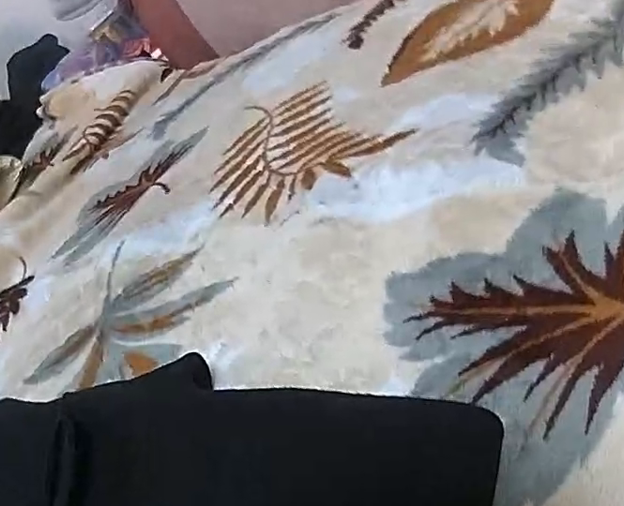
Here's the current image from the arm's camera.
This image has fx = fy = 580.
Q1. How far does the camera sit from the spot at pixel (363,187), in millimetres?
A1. It's about 320 millimetres away.

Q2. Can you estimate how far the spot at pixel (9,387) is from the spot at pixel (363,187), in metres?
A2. It's about 0.276 metres.

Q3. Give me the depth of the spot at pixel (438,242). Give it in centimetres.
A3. Approximately 26.2 centimetres.

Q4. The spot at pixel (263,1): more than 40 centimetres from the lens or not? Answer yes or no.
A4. yes

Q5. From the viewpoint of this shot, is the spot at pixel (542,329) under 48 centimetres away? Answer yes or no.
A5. yes

